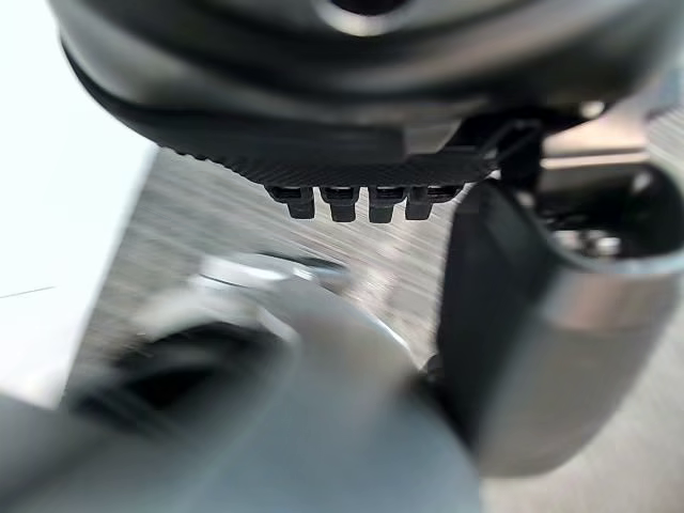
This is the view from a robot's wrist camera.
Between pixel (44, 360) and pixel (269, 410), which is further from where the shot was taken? Looks like pixel (44, 360).
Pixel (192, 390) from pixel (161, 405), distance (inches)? Approximately 0.3 inches.
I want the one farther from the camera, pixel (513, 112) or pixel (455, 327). Farther: pixel (455, 327)
